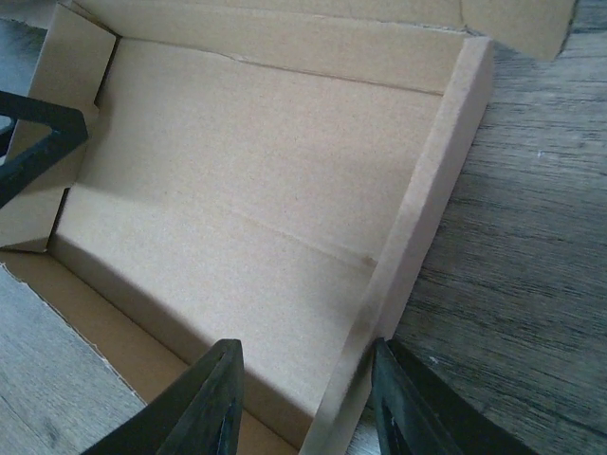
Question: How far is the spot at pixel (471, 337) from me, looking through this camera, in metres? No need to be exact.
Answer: about 0.11m

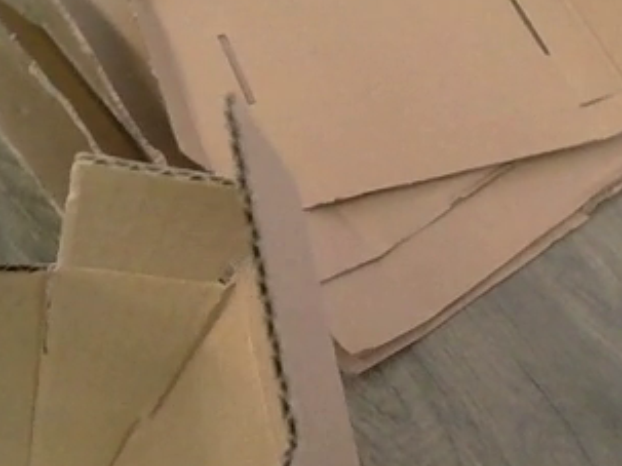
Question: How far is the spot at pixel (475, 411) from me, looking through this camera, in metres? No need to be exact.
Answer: about 0.37m

